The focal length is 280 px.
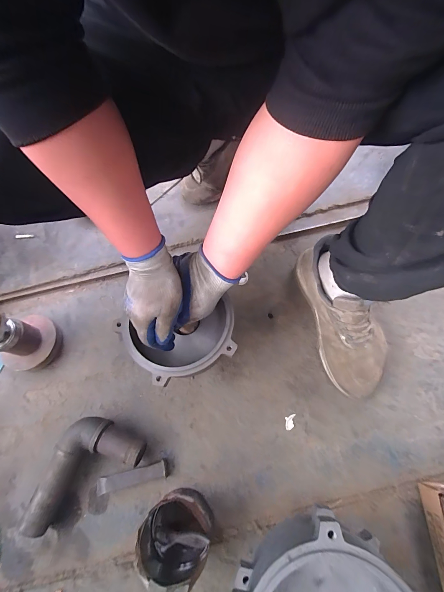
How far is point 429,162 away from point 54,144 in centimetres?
33.2

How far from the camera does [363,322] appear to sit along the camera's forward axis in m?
0.491

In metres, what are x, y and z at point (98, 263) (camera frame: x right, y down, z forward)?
(-0.294, -0.077, 0.667)

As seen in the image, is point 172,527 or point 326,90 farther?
point 172,527

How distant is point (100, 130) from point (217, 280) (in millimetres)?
216

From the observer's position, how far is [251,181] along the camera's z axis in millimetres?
305

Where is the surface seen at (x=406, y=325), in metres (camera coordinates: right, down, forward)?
(0.377, 0.060, 0.575)

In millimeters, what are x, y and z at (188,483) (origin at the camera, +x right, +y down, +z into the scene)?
(-59, 327, 490)

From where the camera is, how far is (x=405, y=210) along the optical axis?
0.273 meters

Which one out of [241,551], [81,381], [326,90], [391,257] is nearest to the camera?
[326,90]

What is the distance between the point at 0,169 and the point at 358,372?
592mm

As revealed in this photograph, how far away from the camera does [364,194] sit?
687mm

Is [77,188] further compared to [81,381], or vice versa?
[81,381]

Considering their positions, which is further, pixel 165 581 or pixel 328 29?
pixel 165 581

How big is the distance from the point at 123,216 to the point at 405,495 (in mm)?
613

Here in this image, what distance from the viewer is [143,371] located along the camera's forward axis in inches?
22.44

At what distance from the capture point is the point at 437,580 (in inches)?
16.84

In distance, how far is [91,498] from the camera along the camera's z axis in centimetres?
48.8

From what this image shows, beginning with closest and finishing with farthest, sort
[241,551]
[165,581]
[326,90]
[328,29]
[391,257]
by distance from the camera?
[328,29] < [326,90] < [391,257] < [165,581] < [241,551]

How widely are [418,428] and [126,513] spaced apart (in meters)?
0.530

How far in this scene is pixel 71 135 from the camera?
0.871 feet

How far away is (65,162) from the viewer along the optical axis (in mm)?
275

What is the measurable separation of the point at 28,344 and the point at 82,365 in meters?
0.107
